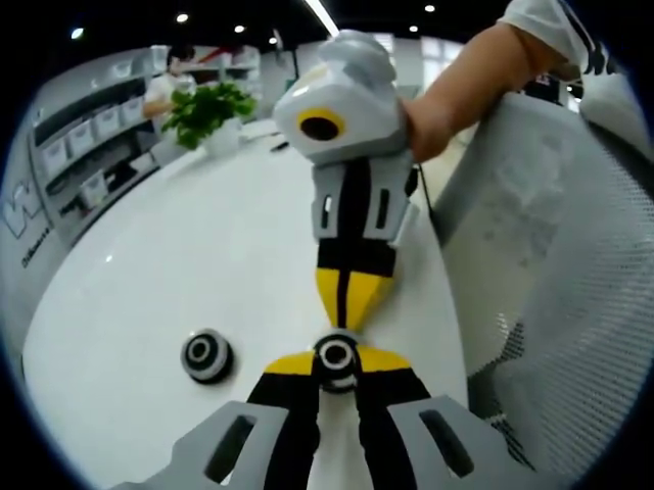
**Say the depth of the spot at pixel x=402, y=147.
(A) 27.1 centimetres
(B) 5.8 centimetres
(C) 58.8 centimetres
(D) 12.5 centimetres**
D

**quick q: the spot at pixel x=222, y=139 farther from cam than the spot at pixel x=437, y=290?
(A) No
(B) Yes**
B

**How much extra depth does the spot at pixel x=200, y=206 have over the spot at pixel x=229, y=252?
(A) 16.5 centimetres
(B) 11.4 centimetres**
B

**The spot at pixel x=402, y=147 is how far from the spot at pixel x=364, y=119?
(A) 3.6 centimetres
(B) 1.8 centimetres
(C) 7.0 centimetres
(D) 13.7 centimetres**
A

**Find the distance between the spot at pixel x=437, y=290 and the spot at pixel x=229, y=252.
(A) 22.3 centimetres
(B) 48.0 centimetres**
A

